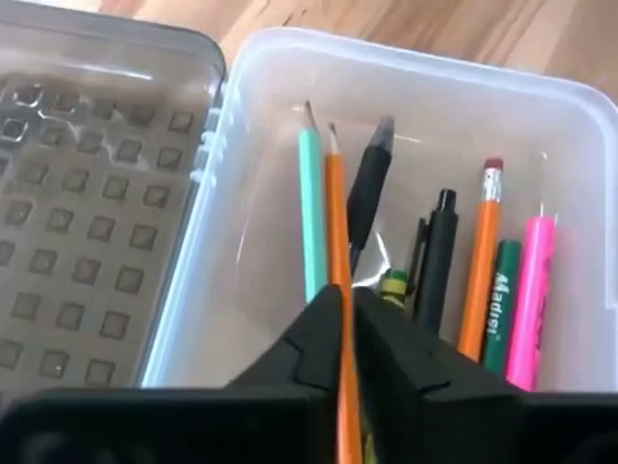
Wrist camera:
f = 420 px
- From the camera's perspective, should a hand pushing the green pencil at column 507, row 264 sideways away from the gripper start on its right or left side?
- left
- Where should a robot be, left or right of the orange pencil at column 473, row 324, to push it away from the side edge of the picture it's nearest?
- right
